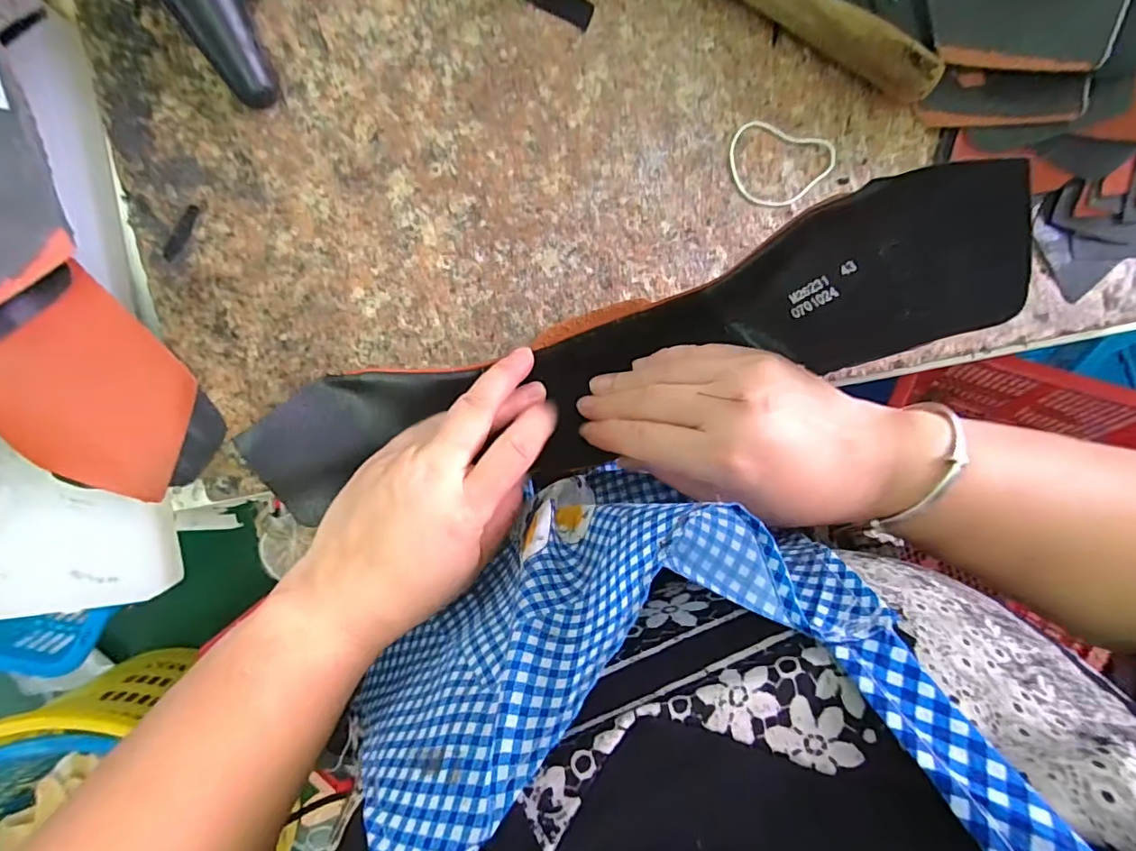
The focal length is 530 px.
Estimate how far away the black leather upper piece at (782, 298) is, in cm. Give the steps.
Endpoints: (270, 489), (1029, 218)
True size ≈ 37.5 cm
Size in the image = √((1029 − 270)² + (489 − 218)²) = 806 px
Distance = focal length × true size ÷ size in the image = 530 × 37.5 ÷ 806 = 24.7 cm
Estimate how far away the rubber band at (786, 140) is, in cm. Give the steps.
Endpoints: (727, 164), (836, 164)
True size ≈ 6.1 cm
Size in the image = 836 − 727 = 109 px
Distance = focal length × true size ÷ size in the image = 530 × 6.1 ÷ 109 = 29.7 cm
